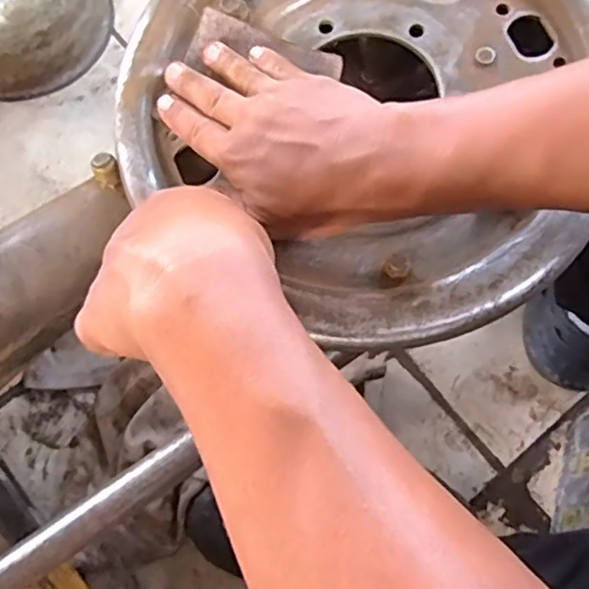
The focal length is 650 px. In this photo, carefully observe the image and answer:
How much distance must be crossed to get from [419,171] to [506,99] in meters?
0.05

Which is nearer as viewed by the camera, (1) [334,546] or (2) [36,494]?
(1) [334,546]

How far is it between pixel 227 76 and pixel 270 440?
0.27 metres

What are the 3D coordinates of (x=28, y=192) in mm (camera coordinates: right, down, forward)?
(-313, -120, 766)

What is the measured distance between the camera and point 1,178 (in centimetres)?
77.0

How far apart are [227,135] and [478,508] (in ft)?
1.64

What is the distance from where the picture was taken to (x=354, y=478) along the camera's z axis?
195 mm

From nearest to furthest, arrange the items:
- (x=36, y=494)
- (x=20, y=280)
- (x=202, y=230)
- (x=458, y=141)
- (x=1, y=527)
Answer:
1. (x=202, y=230)
2. (x=458, y=141)
3. (x=20, y=280)
4. (x=1, y=527)
5. (x=36, y=494)

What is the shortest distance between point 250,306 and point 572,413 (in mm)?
592

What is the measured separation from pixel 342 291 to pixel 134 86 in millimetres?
184

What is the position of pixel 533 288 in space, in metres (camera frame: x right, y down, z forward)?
(0.131, -0.003, 0.353)

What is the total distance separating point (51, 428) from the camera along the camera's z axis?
2.264 feet

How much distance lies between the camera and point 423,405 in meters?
0.70

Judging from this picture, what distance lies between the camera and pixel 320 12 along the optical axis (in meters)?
0.41

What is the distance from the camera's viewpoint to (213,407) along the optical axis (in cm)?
20.9

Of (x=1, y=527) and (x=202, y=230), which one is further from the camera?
(x=1, y=527)

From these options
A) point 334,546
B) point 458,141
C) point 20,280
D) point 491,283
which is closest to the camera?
point 334,546

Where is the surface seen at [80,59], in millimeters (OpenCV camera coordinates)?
(-267, -293, 812)

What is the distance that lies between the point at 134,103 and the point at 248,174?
0.356 feet

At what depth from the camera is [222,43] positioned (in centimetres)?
40.6

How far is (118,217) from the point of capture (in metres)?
0.41

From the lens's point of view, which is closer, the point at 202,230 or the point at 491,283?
the point at 202,230

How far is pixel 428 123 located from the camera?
29.9 cm
